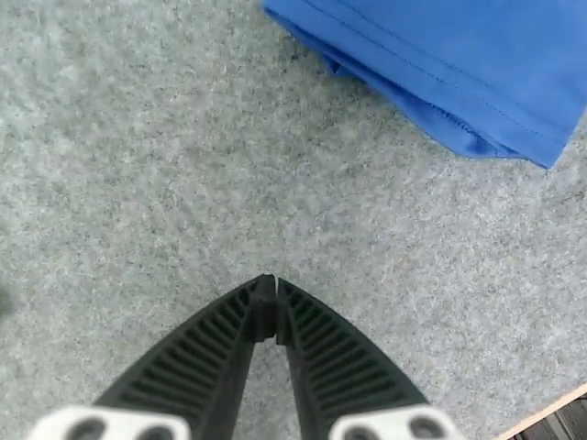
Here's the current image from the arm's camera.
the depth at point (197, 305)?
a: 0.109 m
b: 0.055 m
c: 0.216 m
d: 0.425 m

c

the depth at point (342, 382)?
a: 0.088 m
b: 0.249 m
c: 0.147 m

a

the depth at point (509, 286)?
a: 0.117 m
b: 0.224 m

b

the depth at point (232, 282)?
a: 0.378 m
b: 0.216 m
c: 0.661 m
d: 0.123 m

b

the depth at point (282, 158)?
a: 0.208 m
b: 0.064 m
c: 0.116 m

a

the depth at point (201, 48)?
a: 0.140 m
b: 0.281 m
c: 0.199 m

c

